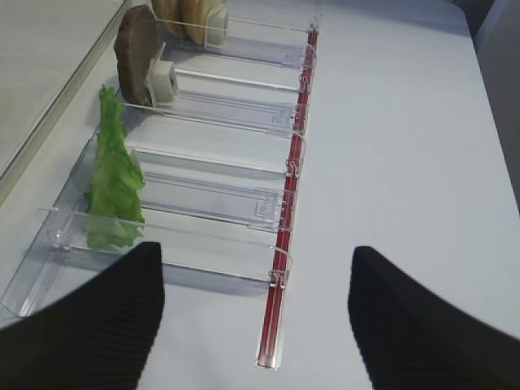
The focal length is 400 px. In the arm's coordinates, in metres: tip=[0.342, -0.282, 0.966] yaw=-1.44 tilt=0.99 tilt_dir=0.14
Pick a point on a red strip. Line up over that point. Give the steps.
Red strip: at (275, 298)
Going straight down, the gripper lands at: (261, 370)
Error right in the image ≈ 0.009 m
Error up in the image ≈ 0.047 m
Image right, in the arm's axes = (cos(yaw), sin(yaw)) = (cos(-1.44), sin(-1.44)) = (0.130, -0.991)
Image up, in the arm's axes = (-sin(yaw), cos(yaw)) = (0.991, 0.130)
Move = error right × image right + error up × image up = 0.009 × (0.130, -0.991) + 0.047 × (0.991, 0.130) = (0.048, -0.003) m
Goal = tip + move = (0.342, -0.282) + (0.048, -0.003) = (0.390, -0.285) m
Distance to move = √(0.048² + (-0.003)²) = 0.048 m
Already lined up (within 0.02 m)? 0.048 ≥ 0.02, so no
